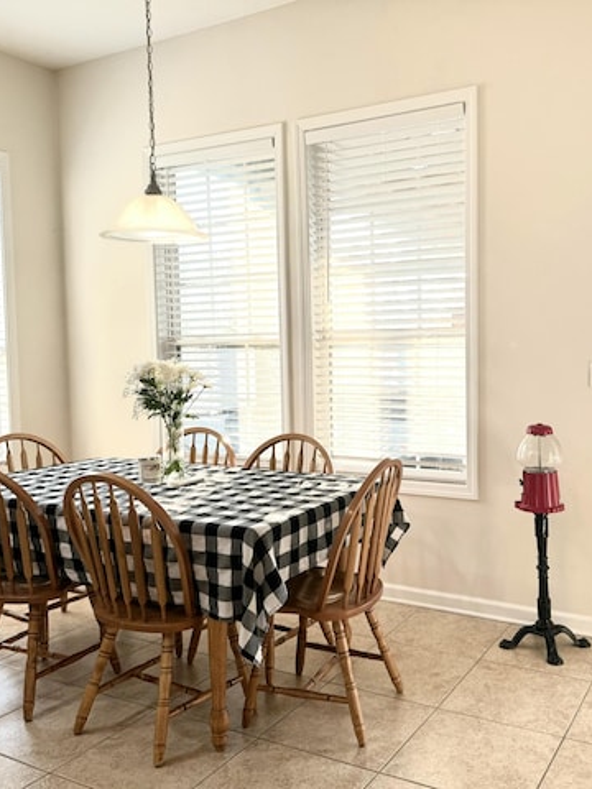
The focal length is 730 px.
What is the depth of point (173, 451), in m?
2.95
